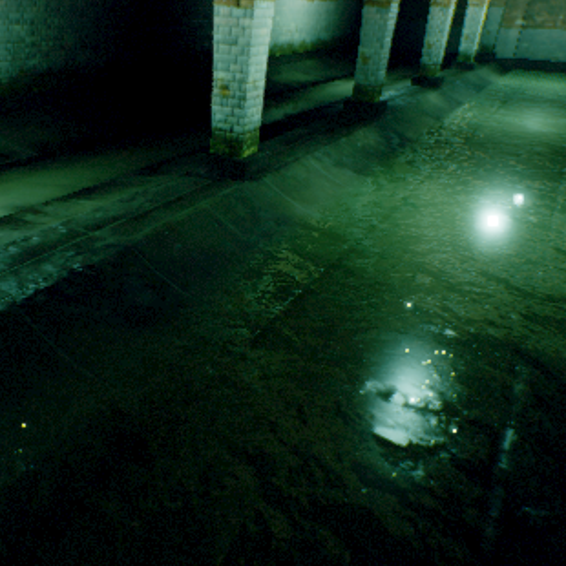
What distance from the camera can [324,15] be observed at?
20.4m

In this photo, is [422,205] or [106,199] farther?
[422,205]

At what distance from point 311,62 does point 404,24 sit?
673 cm

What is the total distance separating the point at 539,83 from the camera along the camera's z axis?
70.5 ft

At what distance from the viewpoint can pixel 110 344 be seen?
3.89 metres

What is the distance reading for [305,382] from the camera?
415cm

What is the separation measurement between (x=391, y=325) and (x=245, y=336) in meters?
1.32

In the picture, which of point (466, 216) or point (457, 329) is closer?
point (457, 329)

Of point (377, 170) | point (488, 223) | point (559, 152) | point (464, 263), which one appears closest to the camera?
point (464, 263)

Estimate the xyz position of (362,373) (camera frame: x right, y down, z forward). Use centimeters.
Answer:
(53, 64, 434)

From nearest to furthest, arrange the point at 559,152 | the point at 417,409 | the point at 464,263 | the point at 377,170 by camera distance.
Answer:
the point at 417,409 < the point at 464,263 < the point at 377,170 < the point at 559,152

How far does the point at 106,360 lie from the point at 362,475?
5.61 ft

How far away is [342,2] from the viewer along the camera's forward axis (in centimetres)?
2155

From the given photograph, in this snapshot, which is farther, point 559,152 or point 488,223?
point 559,152

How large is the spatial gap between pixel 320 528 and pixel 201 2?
1322cm

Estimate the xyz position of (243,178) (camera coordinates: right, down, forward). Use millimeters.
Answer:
(-465, -1189, 6567)

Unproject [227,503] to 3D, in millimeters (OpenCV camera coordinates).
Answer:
(-306, 1147, 3101)

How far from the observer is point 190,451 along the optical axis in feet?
11.1

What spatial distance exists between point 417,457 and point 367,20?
867 centimetres

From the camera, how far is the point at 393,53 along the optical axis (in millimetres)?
24713

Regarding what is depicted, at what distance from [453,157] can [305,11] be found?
10914mm

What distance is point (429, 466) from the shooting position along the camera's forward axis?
141 inches

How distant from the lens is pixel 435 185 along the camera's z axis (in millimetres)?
8893
